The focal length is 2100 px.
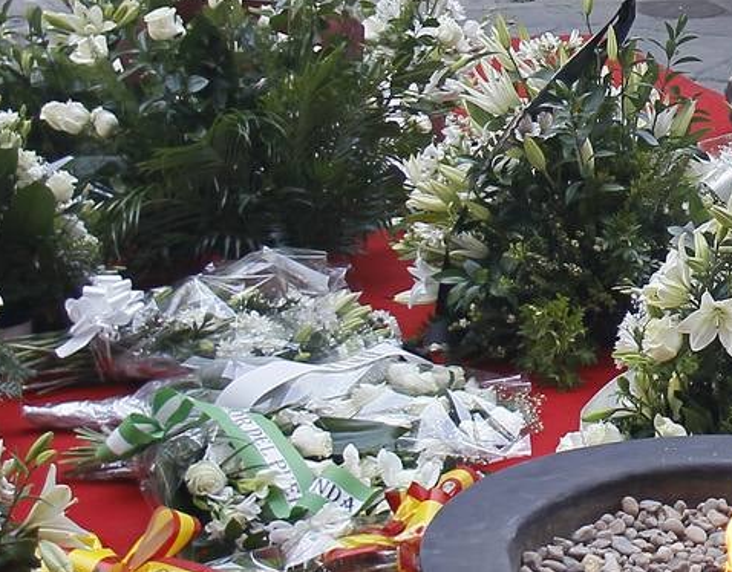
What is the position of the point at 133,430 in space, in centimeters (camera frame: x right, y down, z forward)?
(-49, 31, 451)

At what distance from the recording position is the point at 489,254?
17.6 ft

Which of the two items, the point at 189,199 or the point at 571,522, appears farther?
the point at 189,199

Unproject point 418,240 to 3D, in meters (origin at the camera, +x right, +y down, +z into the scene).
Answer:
(0.14, -0.12, 5.45)

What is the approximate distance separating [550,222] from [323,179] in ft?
2.63

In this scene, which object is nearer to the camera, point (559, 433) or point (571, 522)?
point (571, 522)

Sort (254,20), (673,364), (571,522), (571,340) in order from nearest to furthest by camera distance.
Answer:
1. (571,522)
2. (673,364)
3. (571,340)
4. (254,20)

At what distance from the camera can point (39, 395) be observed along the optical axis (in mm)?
5178

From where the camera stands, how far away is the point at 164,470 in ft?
14.4

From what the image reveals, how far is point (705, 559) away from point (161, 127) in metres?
3.00

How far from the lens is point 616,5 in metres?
9.91

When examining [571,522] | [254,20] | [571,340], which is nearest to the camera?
[571,522]

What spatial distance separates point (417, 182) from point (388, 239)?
3.18ft

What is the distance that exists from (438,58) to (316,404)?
6.04 feet

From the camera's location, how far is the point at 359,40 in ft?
20.7

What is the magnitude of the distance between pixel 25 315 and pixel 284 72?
1070 millimetres

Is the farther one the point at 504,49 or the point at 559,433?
the point at 504,49

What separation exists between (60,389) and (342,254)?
3.82ft

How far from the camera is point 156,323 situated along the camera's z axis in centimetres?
519

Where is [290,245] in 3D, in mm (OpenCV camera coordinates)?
(-212, -114, 5924)

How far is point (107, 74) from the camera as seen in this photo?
6035 mm

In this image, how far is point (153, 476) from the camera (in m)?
4.48

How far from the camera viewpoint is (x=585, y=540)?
3371mm
